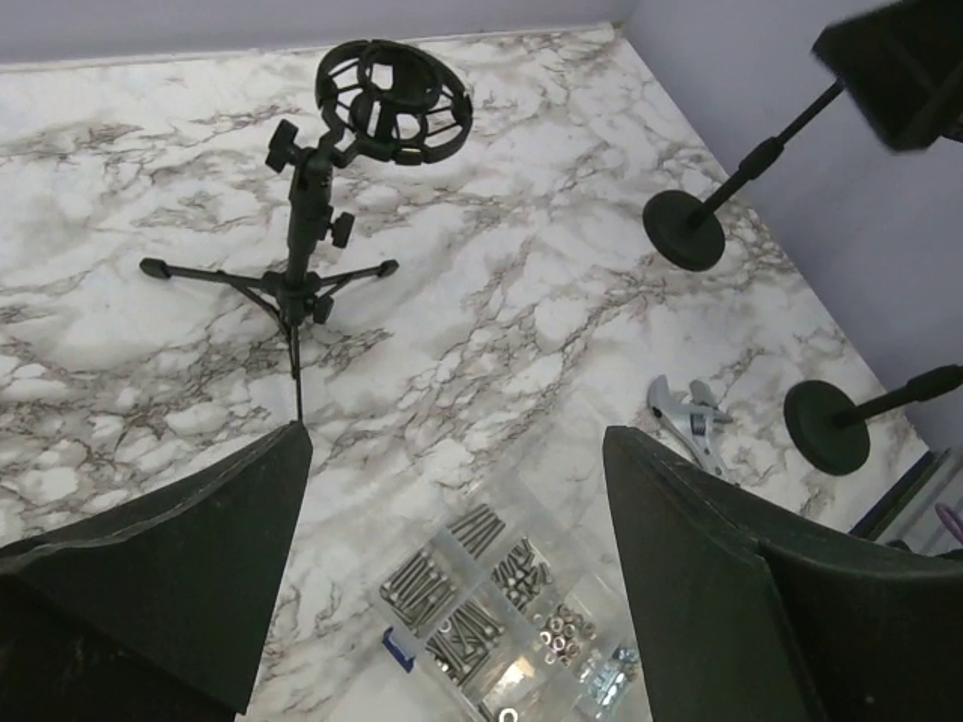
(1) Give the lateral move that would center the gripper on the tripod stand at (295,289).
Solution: left by 12.7 cm
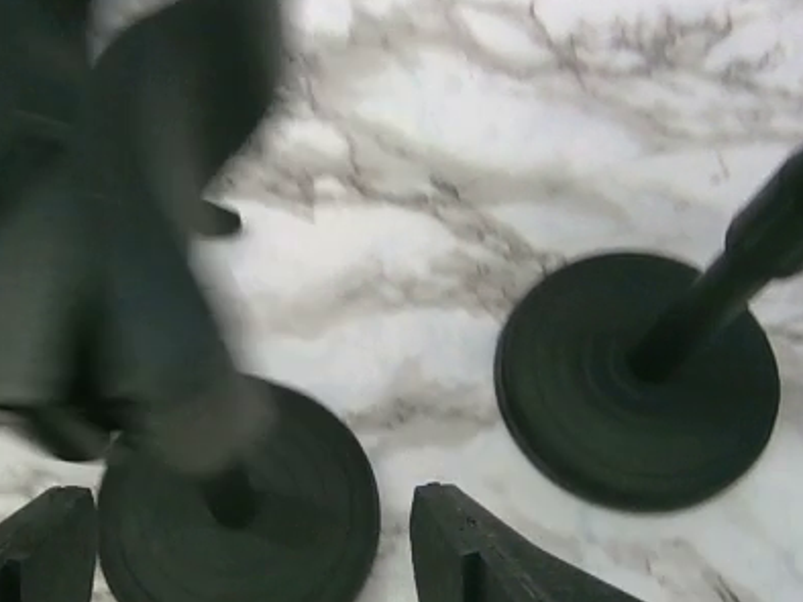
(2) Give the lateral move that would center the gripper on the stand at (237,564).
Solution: left by 1.2 cm
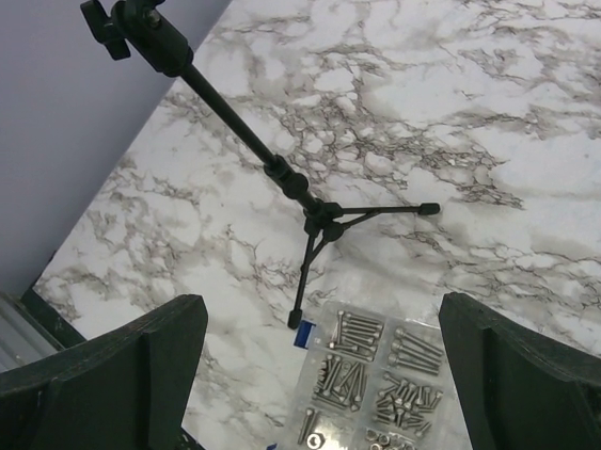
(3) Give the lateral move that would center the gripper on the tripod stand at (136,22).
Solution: left by 9.1 cm
